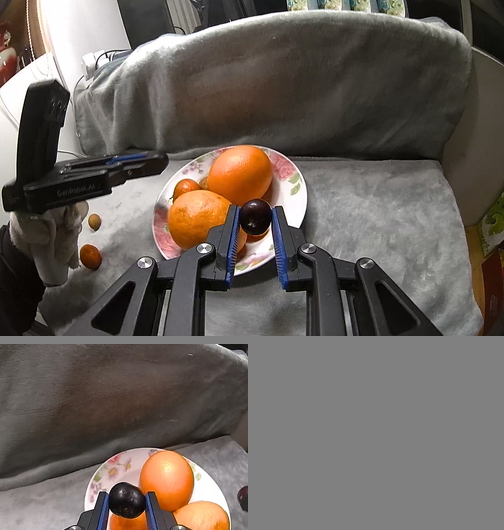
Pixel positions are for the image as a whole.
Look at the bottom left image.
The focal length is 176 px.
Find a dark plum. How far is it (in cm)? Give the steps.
Location: (127, 500)
Endpoints: (108, 500), (145, 500)
Size in the image = 145 - 108 = 37 px
True size ~ 2.4 cm
Distance = focal length * true size / size in the image = 176 * 2.4 / 37 = 11.4 cm
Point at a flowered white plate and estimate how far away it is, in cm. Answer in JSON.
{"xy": [102, 473], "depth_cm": 20.2}
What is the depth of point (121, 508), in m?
0.111
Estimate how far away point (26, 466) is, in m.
0.197
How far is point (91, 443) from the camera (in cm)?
22.5
